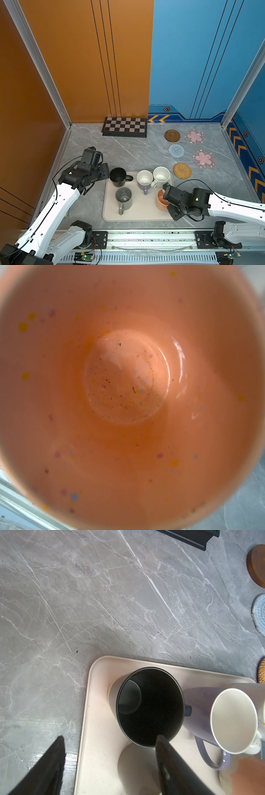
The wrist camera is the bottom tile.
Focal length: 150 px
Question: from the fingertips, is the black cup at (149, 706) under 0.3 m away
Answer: Yes.

